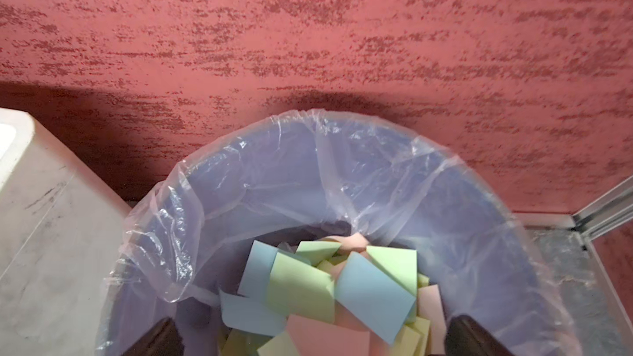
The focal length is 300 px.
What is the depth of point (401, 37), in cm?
25.7
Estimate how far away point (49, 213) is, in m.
0.26
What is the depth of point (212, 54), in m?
0.28
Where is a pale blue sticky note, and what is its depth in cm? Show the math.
Location: (366, 293)
Edges: (356, 317), (389, 276)
Size in pixels = sqrt((389 - 356)**2 + (317 - 276)**2) = 53 px
Real size ~ 4.8 cm
Depth = focal length * real size / size in pixels = 300 * 4.8 / 53 = 27.2 cm
